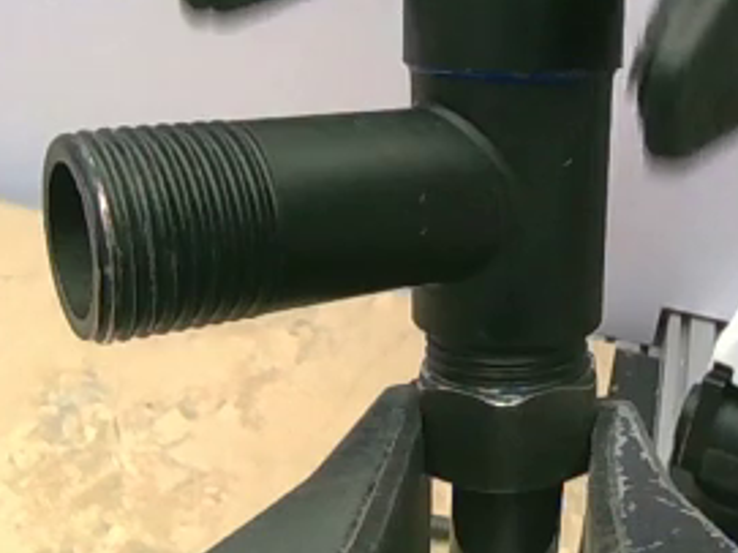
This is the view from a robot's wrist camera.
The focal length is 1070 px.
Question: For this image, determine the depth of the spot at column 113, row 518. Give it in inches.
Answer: about 25.6 inches

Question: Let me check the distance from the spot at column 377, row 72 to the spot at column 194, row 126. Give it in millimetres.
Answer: about 777 millimetres

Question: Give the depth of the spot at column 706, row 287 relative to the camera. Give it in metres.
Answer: about 0.871 metres

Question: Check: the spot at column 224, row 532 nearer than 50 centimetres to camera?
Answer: no

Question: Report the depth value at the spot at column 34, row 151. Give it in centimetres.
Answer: about 101.3 centimetres

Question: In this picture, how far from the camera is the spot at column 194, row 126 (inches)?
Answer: about 4.2 inches

